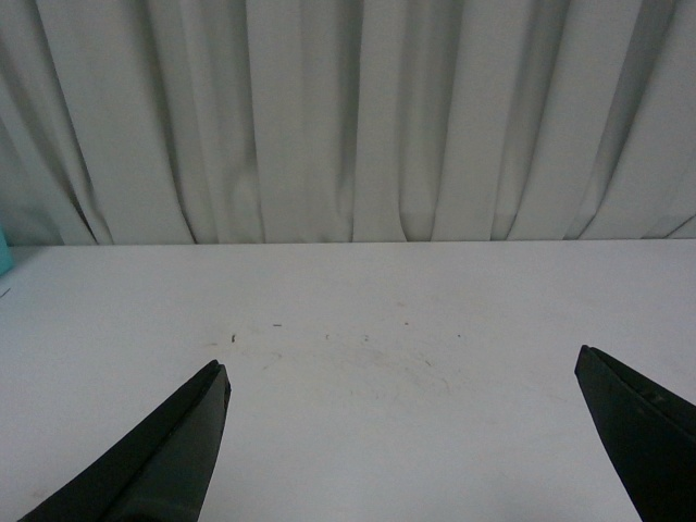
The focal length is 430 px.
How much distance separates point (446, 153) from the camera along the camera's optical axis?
59.2 centimetres

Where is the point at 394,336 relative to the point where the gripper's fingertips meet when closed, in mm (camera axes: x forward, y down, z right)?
(410, 60, 46)

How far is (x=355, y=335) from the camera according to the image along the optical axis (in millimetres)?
511

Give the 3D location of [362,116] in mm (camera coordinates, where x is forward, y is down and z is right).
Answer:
(559, -193, 18)

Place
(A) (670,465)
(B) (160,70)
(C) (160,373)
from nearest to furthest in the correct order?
(A) (670,465) < (C) (160,373) < (B) (160,70)

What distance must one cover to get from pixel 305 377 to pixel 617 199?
1.722 feet

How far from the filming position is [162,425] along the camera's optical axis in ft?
0.261

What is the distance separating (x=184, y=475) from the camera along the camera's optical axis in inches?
3.29

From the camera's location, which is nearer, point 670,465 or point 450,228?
point 670,465

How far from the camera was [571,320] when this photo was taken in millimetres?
540

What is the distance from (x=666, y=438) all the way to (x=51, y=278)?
2.446 ft

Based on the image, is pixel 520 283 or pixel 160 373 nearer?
pixel 160 373

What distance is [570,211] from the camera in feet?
2.095

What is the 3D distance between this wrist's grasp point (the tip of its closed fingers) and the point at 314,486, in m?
0.294

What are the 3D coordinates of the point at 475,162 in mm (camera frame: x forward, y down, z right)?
(598, -143, 176)

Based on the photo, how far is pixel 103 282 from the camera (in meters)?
0.628

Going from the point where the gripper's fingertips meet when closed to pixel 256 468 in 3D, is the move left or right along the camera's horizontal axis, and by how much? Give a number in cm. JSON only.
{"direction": "left", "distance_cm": 8.6}

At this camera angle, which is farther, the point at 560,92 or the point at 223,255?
the point at 223,255

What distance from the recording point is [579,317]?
1.797ft

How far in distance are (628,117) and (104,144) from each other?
2.309ft

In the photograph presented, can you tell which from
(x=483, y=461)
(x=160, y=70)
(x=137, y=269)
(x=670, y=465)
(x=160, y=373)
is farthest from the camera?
(x=137, y=269)

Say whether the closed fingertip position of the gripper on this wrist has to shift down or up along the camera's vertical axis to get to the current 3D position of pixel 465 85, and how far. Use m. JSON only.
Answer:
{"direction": "up", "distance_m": 0.251}

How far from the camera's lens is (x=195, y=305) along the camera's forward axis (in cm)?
57.2

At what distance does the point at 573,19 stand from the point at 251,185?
452mm

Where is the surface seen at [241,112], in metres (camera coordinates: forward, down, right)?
(0.568, -0.202, -0.140)

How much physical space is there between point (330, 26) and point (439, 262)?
0.359 meters

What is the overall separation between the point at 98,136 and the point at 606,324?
69.5 cm
